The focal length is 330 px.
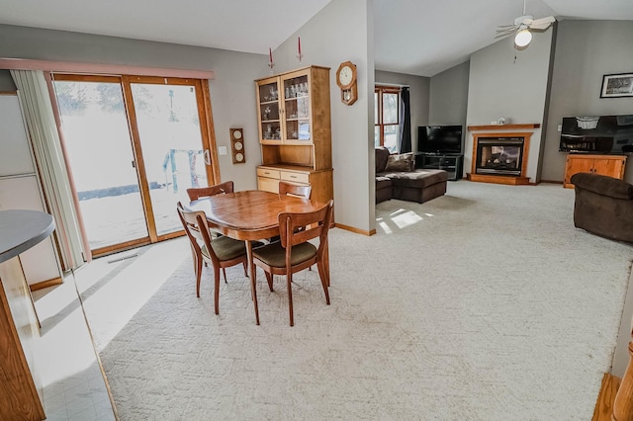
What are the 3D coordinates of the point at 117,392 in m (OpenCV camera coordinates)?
(-1.12, 1.03, 1.84)

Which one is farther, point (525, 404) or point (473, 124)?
point (473, 124)

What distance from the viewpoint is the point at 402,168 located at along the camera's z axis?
627cm

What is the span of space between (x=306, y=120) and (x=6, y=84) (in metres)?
2.96

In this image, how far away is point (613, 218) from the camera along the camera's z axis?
350 centimetres

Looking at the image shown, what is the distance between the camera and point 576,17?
19.4 ft

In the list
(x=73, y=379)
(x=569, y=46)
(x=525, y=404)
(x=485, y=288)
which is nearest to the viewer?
(x=525, y=404)

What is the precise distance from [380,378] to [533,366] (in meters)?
0.90

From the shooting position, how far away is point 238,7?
3.53 meters

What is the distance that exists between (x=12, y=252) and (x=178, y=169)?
3.08 metres

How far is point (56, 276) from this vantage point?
3158 millimetres

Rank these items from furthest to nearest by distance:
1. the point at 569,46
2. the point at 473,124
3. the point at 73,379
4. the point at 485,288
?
the point at 473,124, the point at 569,46, the point at 485,288, the point at 73,379

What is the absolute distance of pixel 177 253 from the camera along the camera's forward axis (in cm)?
381

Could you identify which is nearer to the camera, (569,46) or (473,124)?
(569,46)

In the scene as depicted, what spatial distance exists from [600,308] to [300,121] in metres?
3.52

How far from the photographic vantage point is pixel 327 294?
8.39ft

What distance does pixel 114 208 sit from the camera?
394 cm

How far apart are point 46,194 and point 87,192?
0.48 metres

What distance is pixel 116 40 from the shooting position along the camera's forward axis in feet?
11.5

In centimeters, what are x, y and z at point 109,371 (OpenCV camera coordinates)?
(-127, 99, 201)

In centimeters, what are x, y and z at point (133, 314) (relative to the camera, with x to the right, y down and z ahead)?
(-146, 83, 260)

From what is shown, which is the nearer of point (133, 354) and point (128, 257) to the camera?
point (133, 354)

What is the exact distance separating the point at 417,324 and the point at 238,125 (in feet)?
11.7
